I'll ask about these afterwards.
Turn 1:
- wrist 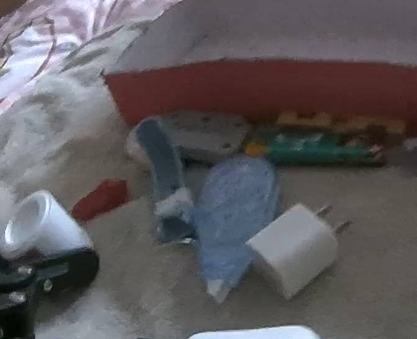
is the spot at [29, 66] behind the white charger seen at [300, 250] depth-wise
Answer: yes
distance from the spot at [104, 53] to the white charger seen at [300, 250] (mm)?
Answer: The white charger seen at [300, 250] lies at a distance from the spot at [104, 53] of about 376 mm.
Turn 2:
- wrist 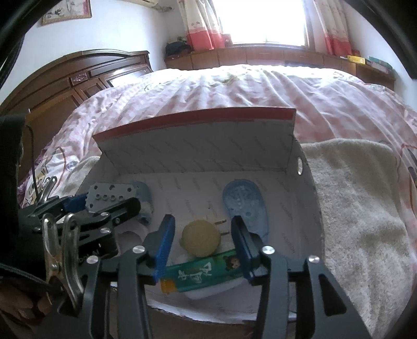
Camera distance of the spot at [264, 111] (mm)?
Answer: The spot at [264, 111] has a depth from the camera of 128 mm.
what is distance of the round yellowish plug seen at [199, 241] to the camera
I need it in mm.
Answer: Looking through the camera, the round yellowish plug seen at [199, 241] is about 117 mm away.
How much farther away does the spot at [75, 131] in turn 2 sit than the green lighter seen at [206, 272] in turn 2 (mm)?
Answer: The additional distance from the camera to the spot at [75, 131] in turn 2, beyond the green lighter seen at [206, 272] in turn 2, is 337 mm.
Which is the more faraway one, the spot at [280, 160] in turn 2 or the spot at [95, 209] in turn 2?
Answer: Of the spot at [280, 160] in turn 2 and the spot at [95, 209] in turn 2, the more remote from the camera is the spot at [280, 160] in turn 2.
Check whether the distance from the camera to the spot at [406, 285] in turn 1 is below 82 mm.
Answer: no
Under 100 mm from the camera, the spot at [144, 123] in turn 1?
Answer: no
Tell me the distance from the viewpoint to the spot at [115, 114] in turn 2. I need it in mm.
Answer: Seen from the camera, the spot at [115, 114] in turn 2 lies at a depth of 528 mm.
